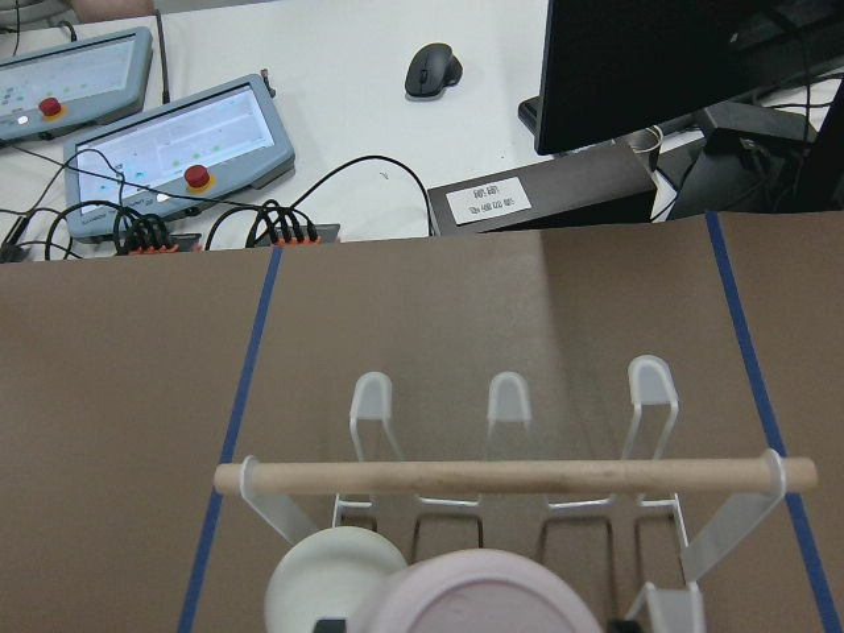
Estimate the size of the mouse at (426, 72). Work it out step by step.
Physical span ≈ 8.8 cm
Endpoints: (404, 87), (454, 55)
Span in pixels = √((454 - 404)² + (87 - 55)²) = 59 px
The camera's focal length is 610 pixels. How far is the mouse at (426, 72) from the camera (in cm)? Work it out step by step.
Distance from the camera = focal length × physical span / span in pixels = 610 × 8.8 / 59 = 91.0 cm
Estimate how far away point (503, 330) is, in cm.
49.4
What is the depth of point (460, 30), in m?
0.932
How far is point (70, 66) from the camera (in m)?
0.927
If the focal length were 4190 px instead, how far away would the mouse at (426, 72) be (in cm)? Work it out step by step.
Distance from the camera = focal length × physical span / span in pixels = 4190 × 8.8 / 59 = 624.9 cm
